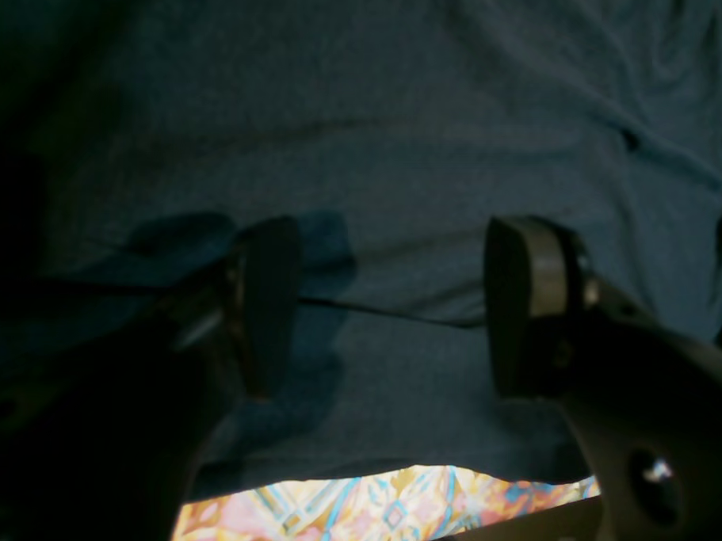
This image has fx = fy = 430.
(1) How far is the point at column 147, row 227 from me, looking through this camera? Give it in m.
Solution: 0.146
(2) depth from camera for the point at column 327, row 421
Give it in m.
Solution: 0.190
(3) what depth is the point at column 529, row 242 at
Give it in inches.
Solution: 3.2
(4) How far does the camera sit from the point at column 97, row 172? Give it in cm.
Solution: 13.7
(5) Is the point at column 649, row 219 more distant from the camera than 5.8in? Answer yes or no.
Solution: yes
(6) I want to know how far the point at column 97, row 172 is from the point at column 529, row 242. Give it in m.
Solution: 0.127
